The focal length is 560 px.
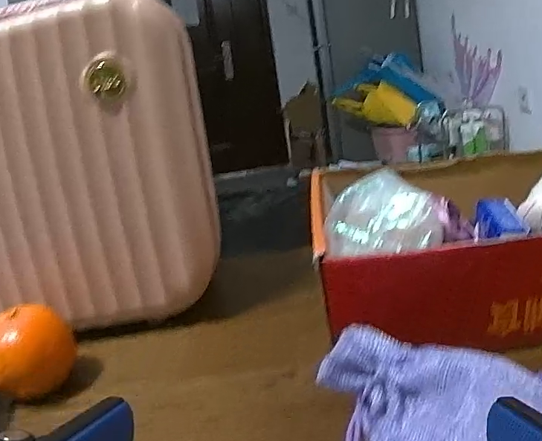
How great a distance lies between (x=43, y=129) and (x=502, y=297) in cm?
30.0

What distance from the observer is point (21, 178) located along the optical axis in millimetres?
351

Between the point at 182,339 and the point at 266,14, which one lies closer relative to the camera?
the point at 182,339

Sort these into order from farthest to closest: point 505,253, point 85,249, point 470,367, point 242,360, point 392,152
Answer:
point 392,152, point 85,249, point 242,360, point 505,253, point 470,367

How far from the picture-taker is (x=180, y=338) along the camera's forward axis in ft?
1.23

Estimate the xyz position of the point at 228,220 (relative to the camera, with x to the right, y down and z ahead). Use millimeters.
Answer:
(-93, -1, 1218)

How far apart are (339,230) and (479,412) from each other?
0.455ft

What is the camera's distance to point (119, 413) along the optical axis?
128 mm

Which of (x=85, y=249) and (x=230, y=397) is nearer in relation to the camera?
(x=230, y=397)

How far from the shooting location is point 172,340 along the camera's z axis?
0.37 meters

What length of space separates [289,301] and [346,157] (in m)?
2.67

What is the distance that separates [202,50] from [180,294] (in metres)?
4.47

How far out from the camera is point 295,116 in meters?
4.46

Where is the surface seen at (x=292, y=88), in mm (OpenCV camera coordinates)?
(174, -1132, 4667)

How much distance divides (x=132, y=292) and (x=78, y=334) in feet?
0.23

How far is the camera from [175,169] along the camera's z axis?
0.36m

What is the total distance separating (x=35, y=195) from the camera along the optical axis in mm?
354

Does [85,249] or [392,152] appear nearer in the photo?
[85,249]

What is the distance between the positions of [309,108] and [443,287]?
4.12 metres

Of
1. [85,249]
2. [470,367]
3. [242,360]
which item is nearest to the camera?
[470,367]

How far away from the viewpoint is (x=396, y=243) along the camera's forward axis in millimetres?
286

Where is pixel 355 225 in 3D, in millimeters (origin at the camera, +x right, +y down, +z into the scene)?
(46, 3, 298)

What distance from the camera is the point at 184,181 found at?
0.37 metres
